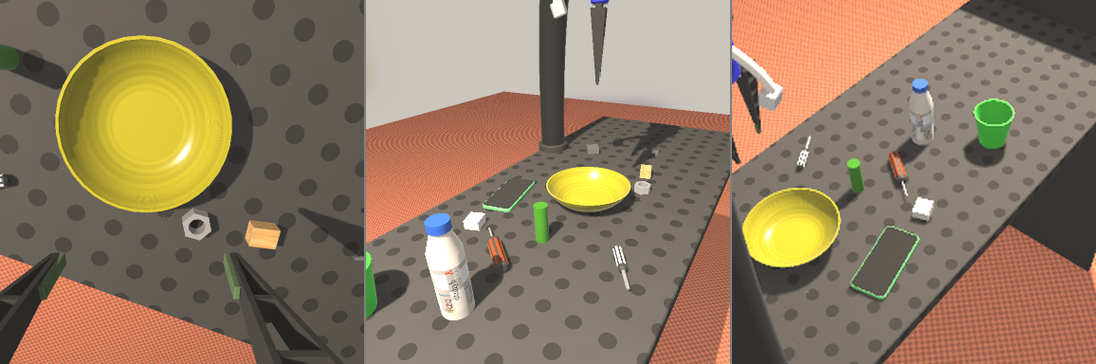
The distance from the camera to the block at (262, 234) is 379 mm.
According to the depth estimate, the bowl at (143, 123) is 349 mm from the camera.
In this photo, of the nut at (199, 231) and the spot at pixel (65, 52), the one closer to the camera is the spot at pixel (65, 52).
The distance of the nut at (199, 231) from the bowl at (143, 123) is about 147 mm.
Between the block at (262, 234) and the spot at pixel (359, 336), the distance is 246 mm.
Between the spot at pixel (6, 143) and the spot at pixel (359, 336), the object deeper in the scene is the spot at pixel (359, 336).
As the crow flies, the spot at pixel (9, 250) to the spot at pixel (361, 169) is 450 mm.
